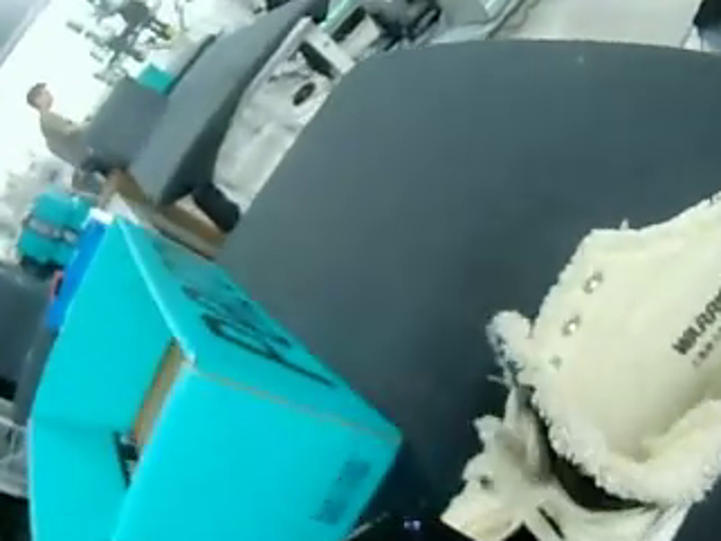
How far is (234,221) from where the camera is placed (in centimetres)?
125.1

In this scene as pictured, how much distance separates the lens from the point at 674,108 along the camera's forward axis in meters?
0.271

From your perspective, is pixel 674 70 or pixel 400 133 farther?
pixel 400 133

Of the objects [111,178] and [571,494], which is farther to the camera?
[111,178]

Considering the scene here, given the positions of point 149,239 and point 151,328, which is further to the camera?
point 151,328

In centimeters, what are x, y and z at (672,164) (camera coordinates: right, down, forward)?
(19.6, -7.7, 25.4)

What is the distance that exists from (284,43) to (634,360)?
1.194 meters

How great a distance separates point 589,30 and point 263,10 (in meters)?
2.688

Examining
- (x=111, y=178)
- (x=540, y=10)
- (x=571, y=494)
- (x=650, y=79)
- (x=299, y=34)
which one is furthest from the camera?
(x=111, y=178)

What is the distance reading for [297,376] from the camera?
28.5cm

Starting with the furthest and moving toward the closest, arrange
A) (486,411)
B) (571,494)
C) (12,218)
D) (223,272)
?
(12,218) → (223,272) → (486,411) → (571,494)

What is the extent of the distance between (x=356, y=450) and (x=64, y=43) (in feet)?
14.488

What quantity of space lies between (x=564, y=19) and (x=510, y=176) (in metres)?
1.680

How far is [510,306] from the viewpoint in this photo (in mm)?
288

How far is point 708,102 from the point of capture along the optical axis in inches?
10.00

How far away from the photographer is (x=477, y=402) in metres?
0.271

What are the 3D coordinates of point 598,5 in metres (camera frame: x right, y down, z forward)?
(0.875, -1.088, 1.488)

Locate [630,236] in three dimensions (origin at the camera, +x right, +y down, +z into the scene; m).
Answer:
(0.097, -0.015, 0.154)

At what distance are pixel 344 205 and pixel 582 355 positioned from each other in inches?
13.23

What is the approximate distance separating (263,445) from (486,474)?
115mm

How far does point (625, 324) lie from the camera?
0.172m

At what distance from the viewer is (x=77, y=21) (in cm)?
151.1

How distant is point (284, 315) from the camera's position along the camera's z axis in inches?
17.73
